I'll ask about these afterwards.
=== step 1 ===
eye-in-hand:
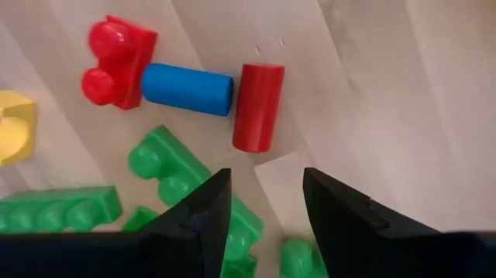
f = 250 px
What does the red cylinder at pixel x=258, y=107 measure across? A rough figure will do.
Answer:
3 centimeters
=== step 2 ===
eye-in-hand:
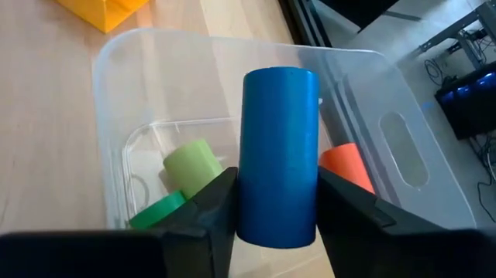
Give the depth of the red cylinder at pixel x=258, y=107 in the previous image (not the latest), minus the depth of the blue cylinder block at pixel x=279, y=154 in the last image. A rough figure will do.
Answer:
8 centimeters
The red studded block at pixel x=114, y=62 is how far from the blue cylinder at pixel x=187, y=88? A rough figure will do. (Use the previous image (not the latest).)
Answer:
5 centimeters
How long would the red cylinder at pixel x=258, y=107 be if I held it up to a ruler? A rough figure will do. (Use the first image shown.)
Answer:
6 centimeters
